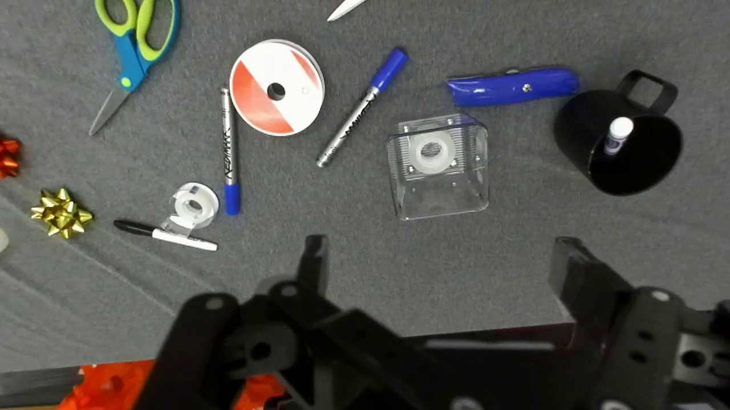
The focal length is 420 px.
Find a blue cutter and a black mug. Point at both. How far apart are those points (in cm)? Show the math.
Blue cutter: at (513, 88), depth ≈ 46.2 cm
Black mug: at (582, 136), depth ≈ 42.1 cm
Gap across the image ≈ 8.2 cm
Depth gap = 46.2 - 42.1 = 4.1 cm
Straight-line distance = sqrt(gap across the image^2 + depth gap^2) = sqrt(8.2^2 + 4.1^2) = 9.2 cm
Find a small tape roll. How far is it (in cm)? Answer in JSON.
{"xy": [195, 205], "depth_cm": 57.1}
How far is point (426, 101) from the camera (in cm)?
48.5
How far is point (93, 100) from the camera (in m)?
0.497
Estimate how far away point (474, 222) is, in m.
0.570
